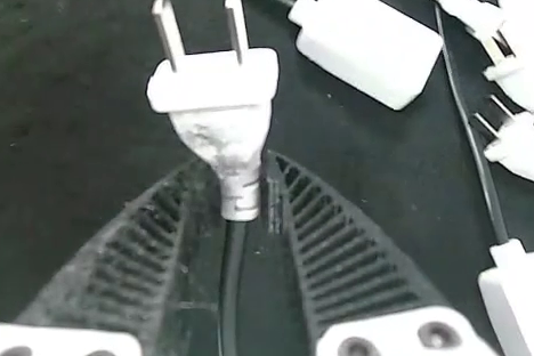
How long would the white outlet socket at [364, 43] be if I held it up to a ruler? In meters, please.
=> Roughly 0.057 meters.
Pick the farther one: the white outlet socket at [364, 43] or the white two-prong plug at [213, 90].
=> The farther one is the white outlet socket.
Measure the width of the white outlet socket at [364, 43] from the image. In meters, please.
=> Best guess: 0.033 meters.
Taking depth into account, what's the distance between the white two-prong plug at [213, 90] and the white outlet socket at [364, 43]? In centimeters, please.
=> Looks like 10.1 centimeters.
